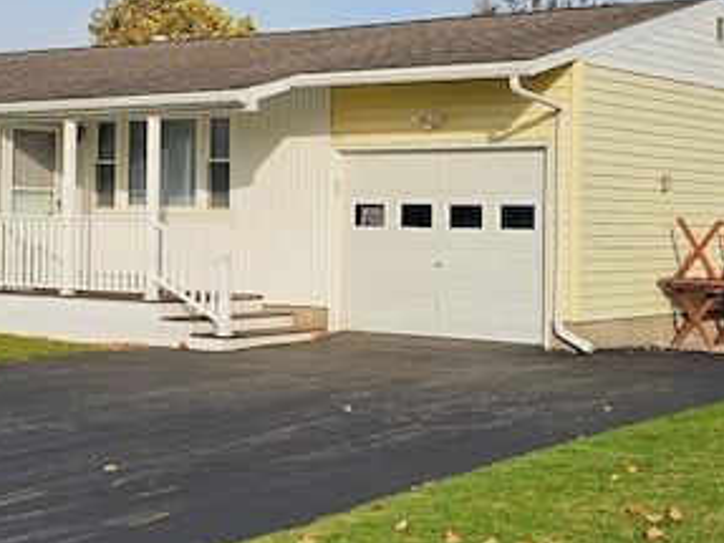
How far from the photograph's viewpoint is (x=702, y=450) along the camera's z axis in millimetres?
9340

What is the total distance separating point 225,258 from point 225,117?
119 inches

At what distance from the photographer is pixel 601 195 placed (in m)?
16.7

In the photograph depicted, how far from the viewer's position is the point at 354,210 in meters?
18.3

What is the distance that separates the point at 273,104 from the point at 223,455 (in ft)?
31.8

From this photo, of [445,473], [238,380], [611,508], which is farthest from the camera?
[238,380]

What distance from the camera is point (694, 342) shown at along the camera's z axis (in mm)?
18166

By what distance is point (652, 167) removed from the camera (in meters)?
17.6

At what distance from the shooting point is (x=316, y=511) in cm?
799

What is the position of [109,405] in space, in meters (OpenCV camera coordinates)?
(-2.24, 1.19, 12.25)

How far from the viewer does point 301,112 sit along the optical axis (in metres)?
18.6

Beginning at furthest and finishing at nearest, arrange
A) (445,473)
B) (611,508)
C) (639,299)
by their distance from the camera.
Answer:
1. (639,299)
2. (445,473)
3. (611,508)

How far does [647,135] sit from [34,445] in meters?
9.89

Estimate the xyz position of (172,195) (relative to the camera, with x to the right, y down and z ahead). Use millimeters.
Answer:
(-2689, -1074, 19636)

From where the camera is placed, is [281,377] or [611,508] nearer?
[611,508]

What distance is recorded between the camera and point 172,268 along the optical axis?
18.6 meters

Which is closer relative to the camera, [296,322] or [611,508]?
[611,508]

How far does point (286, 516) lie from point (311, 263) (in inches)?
419

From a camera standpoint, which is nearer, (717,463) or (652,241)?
(717,463)

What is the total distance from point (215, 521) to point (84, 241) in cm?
1198

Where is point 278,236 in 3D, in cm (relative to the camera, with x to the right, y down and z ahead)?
(-113, -48, 1867)

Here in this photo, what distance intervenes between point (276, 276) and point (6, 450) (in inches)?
348

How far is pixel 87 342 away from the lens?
17.6m
